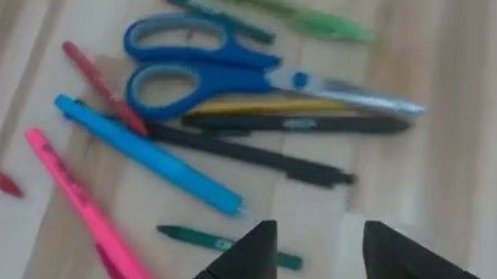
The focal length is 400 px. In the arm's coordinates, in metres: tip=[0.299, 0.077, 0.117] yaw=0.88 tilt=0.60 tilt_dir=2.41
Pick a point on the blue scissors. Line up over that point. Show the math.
Blue scissors: at (229, 68)
Spot straight below the gripper: (294, 252)
Offset right in the picture ≈ -0.042 m
Offset up in the picture ≈ 0.112 m
Picture right, in the arm's axes = (cos(yaw), sin(yaw)) = (cos(0.88), sin(0.88)) = (0.637, 0.771)
Picture up, in the arm's axes = (-sin(yaw), cos(yaw)) = (-0.771, 0.637)
Move = offset right · picture right + offset up · picture up = -0.042 · (0.637, 0.771) + 0.112 · (-0.771, 0.637) = (-0.113, 0.039) m
New position = tip + move = (0.299, 0.077) + (-0.113, 0.039) = (0.186, 0.116) m
Length of the move = √((-0.113)² + 0.039²) = 0.120 m
Lined up already (within 0.02 m)? 0.120 ≥ 0.02, so no
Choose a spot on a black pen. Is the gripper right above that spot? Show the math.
Black pen: at (232, 123)
Spot straight below the gripper: (294, 252)
Offset right in the picture ≈ -0.039 m
Offset up in the picture ≈ 0.077 m
Picture right, in the arm's axes = (cos(yaw), sin(yaw)) = (cos(0.88), sin(0.88)) = (0.637, 0.771)
Picture up, in the arm's axes = (-sin(yaw), cos(yaw)) = (-0.771, 0.637)
Move = offset right · picture right + offset up · picture up = -0.039 · (0.637, 0.771) + 0.077 · (-0.771, 0.637) = (-0.084, 0.019) m
New position = tip + move = (0.299, 0.077) + (-0.084, 0.019) = (0.215, 0.096) m
Length of the move = √((-0.084)² + 0.019²) = 0.086 m
Lined up (within 0.02 m)? 0.086 ≥ 0.02, so no
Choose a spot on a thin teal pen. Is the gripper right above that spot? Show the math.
Thin teal pen: at (191, 236)
Spot straight below the gripper: (294, 252)
Offset right in the picture ≈ -0.061 m
Offset up in the picture ≈ 0.008 m
Picture right, in the arm's axes = (cos(yaw), sin(yaw)) = (cos(0.88), sin(0.88)) = (0.637, 0.771)
Picture up, in the arm's axes = (-sin(yaw), cos(yaw)) = (-0.771, 0.637)
Move = offset right · picture right + offset up · picture up = -0.061 · (0.637, 0.771) + 0.008 · (-0.771, 0.637) = (-0.045, -0.042) m
New position = tip + move = (0.299, 0.077) + (-0.045, -0.042) = (0.254, 0.035) m
Length of the move = √((-0.045)² + (-0.042)²) = 0.062 m
Lined up (within 0.02 m)? 0.062 ≥ 0.02, so no
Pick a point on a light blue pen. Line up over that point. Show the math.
Light blue pen: at (118, 137)
Spot straight below the gripper: (294, 252)
Offset right in the picture ≈ -0.105 m
Offset up in the picture ≈ 0.065 m
Picture right, in the arm's axes = (cos(yaw), sin(yaw)) = (cos(0.88), sin(0.88)) = (0.637, 0.771)
Picture up, in the arm's axes = (-sin(yaw), cos(yaw)) = (-0.771, 0.637)
Move = offset right · picture right + offset up · picture up = -0.105 · (0.637, 0.771) + 0.065 · (-0.771, 0.637) = (-0.117, -0.040) m
New position = tip + move = (0.299, 0.077) + (-0.117, -0.040) = (0.182, 0.037) m
Length of the move = √((-0.117)² + (-0.040)²) = 0.124 m
Lined up already (within 0.02 m)? 0.124 ≥ 0.02, so no
